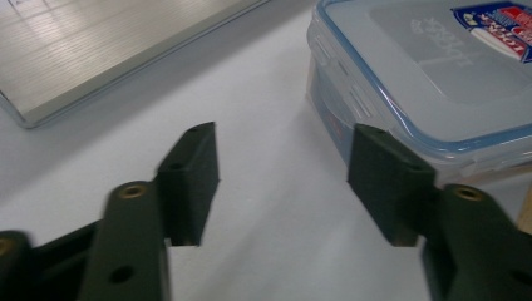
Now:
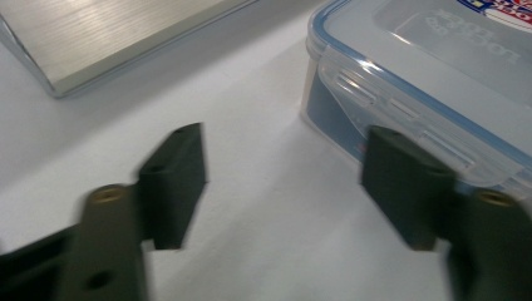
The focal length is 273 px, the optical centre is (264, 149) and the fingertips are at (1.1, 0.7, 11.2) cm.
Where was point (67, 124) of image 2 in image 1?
[40, 152]
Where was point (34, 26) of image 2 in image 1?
[3, 63]
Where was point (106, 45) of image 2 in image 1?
[77, 74]
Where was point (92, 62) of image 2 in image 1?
[63, 91]
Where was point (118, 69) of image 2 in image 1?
[90, 97]
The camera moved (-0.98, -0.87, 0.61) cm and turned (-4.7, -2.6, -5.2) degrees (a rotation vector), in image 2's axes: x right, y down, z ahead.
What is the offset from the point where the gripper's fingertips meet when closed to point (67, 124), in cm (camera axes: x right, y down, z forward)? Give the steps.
Same point in image 1: (40, 152)
Lens distortion: small
Without the rotation = (40, 152) rotated by (4.7, 2.6, 5.2) degrees = (60, 111)
Parallax in y = 111 - 124 = -13 px
Pixels from centre = 111 - 149 = -38 px
Depth = (focal length * move down - pixels from centre * move ahead) / parallax = (273 * (-0.87) - (-38) * 0.61) / (-13) = (-237.51 - (-23.18)) / (-13) = -214.33 / (-13) = 16.5 cm
Right of the camera ~ -12.1 cm
Down from the camera ~ -1.5 cm
From the fingertips = (right, down, depth) - fingertips = (-12.1, -1.5, 16.5) - (1.1, 0.7, 11.2) = (-13.2, -2.2, 5.3) cm
Would the fingertips close on that exact spot? no
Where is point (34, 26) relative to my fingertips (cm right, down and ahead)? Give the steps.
Same point in image 1: (3, 63)
Lens distortion: small
Without the rotation = (3, 63) rotated by (4.7, 2.6, 5.2) degrees = (27, 19)
Parallax in x = 27 - 34 = -7 px, too small to triangulate
Depth ~ 20.0 cm
Right of the camera ~ -17.1 cm
Down from the camera ~ -9.1 cm
From the fingertips = (right, down, depth) - fingertips = (-17.1, -9.1, 20.0) - (1.1, 0.7, 11.2) = (-18.2, -9.8, 8.8) cm
Would the fingertips close on that exact spot? no
